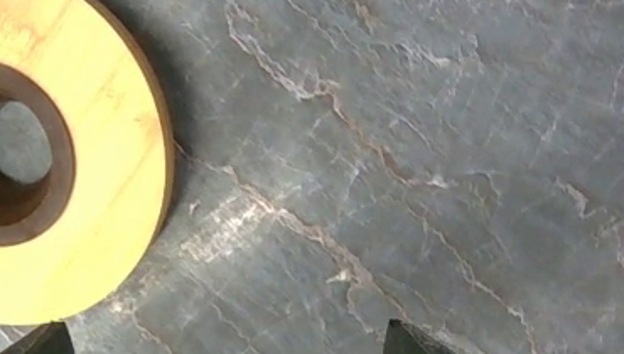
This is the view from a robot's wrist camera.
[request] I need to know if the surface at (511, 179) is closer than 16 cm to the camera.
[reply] Nope
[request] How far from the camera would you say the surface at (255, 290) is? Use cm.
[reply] 25.7 cm
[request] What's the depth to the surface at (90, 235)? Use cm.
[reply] 22.9 cm
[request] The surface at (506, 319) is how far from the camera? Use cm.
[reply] 25.2 cm
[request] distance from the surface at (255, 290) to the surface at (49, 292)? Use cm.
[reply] 7.2 cm
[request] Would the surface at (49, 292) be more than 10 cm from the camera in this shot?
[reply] Yep
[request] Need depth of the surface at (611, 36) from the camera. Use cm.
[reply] 22.9 cm
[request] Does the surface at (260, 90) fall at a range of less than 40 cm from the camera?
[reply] Yep
